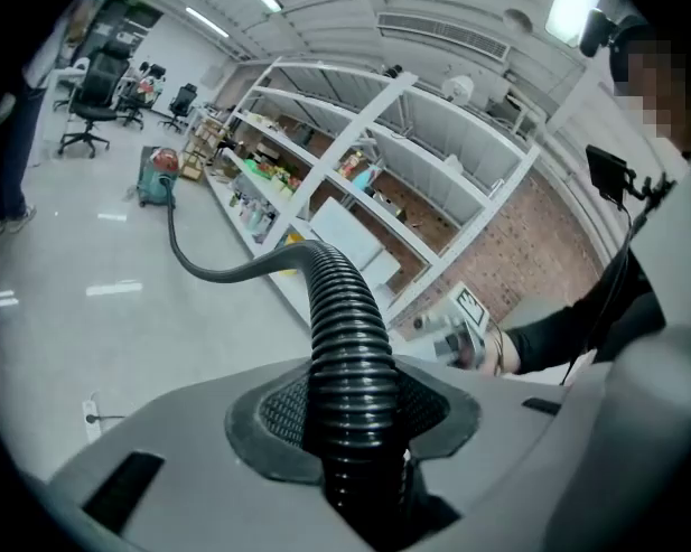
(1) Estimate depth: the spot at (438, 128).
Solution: 97.1 centimetres.
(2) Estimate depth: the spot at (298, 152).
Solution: 111.2 centimetres.
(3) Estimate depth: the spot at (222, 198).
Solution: 153.5 centimetres.
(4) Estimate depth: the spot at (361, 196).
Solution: 96.7 centimetres.
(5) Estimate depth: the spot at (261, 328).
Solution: 105.5 centimetres.
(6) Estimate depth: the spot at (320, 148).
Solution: 177.9 centimetres.
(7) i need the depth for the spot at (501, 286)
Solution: 123.0 centimetres.
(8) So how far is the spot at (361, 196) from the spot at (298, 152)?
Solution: 66.4 centimetres.
